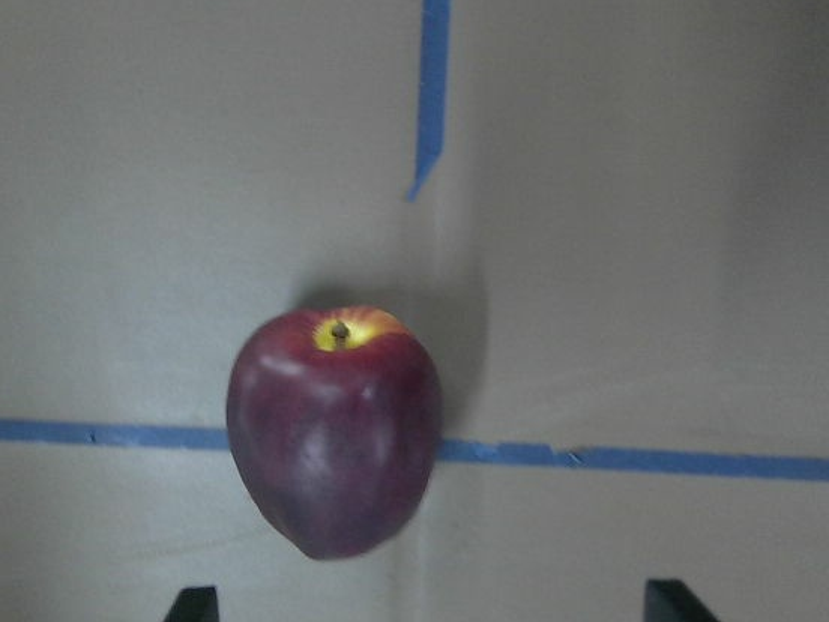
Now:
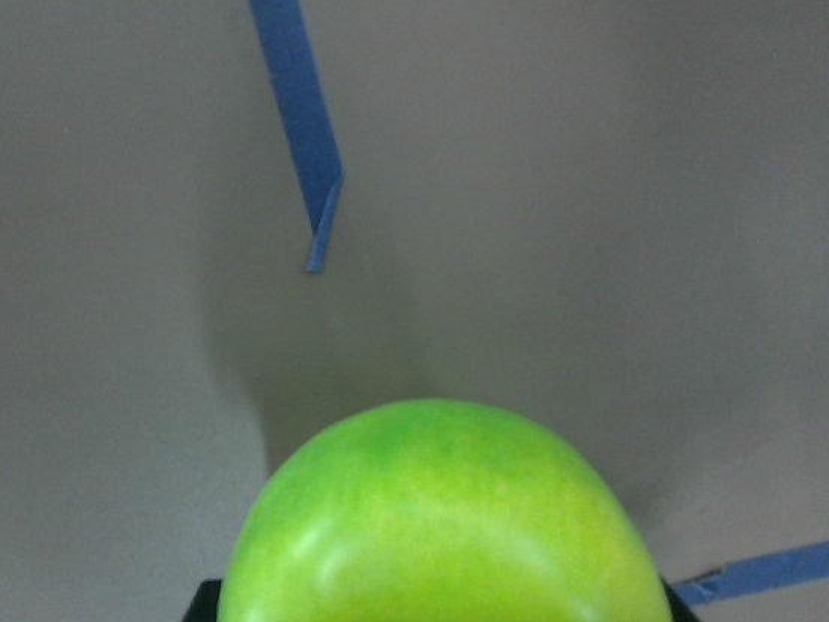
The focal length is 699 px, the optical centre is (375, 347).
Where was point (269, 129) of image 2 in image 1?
[465, 147]
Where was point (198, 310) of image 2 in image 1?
[384, 244]
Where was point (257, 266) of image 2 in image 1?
[429, 227]
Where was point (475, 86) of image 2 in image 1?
[597, 157]
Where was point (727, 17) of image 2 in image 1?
[755, 161]
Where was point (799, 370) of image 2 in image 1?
[739, 385]
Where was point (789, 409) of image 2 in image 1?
[726, 408]
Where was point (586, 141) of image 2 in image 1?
[652, 209]
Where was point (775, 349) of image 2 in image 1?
[728, 368]
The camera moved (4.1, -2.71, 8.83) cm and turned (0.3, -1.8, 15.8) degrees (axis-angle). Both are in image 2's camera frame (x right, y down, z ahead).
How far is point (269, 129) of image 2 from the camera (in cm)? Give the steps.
In image 1: (465, 147)
Lens distortion: small
With the camera's turn undone = (465, 147) rotated by (-0.3, 1.8, -15.8) degrees = (429, 130)
Disparity in x = 429 - 269 = 160 px
Pixels from centre = 429 - 375 = 54 px
Depth = (focal length * move right - pixels from centre * move ahead) / disparity = (699 * 4.1 - 54 * 8.83) / 160 = (2865.9 - 476.82) / 160 = 2389.08 / 160 = 14.9 cm
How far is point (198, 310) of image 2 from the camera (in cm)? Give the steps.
In image 1: (384, 244)
Lens distortion: small
With the camera's turn undone = (384, 244) rotated by (-0.3, 1.8, -15.8) degrees = (378, 246)
Disparity in x = 378 - 198 = 180 px
Pixels from centre = 378 - 375 = 3 px
Depth = (focal length * move right - pixels from centre * move ahead) / disparity = (699 * 4.1 - 3 * 8.83) / 180 = (2865.9 - 26.49) / 180 = 2839.41 / 180 = 15.8 cm
